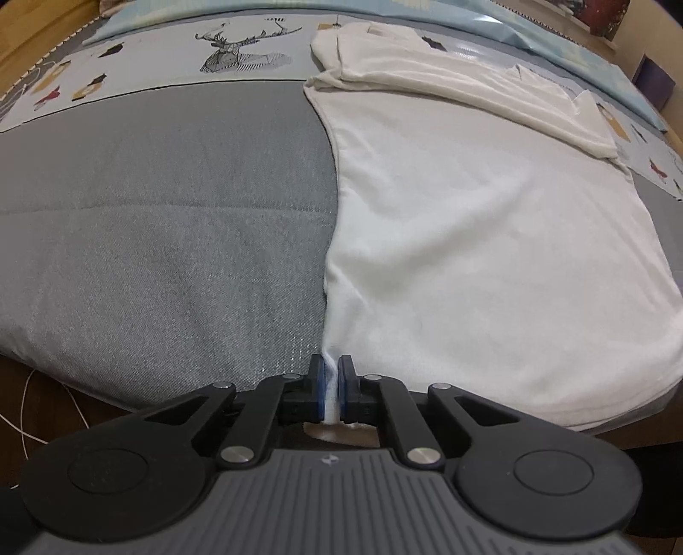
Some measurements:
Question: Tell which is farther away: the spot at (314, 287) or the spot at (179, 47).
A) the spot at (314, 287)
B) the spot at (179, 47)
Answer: B)

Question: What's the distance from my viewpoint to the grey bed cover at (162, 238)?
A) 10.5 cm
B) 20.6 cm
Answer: B)

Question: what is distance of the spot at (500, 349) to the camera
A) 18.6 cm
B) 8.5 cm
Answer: A)

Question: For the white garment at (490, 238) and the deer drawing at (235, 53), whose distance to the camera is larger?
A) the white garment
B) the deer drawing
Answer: B)

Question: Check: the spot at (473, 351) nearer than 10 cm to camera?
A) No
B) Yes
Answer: A)

